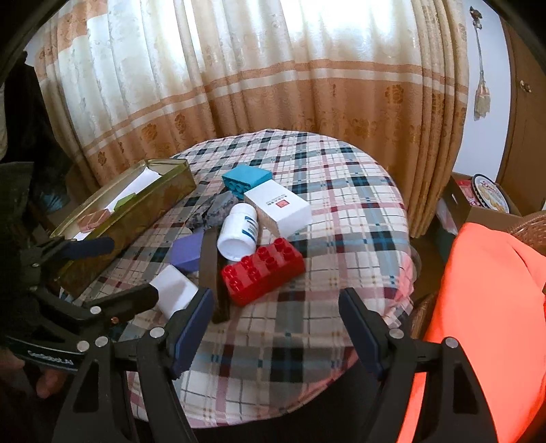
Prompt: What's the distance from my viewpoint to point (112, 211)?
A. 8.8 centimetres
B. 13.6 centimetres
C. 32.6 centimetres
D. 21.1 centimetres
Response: C.

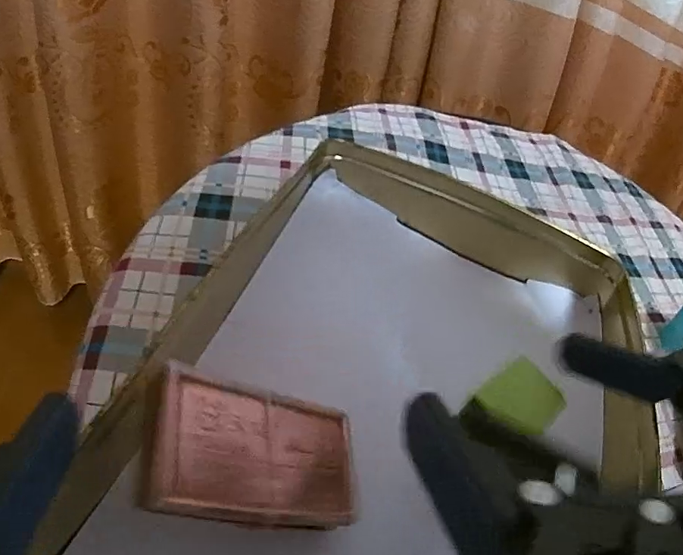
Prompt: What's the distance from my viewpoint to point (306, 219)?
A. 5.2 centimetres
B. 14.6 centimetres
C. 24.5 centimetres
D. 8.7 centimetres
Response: C.

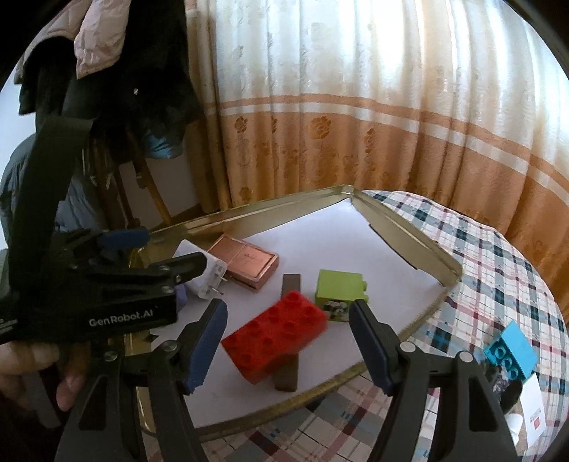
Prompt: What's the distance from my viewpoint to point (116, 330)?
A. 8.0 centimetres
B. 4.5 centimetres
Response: A.

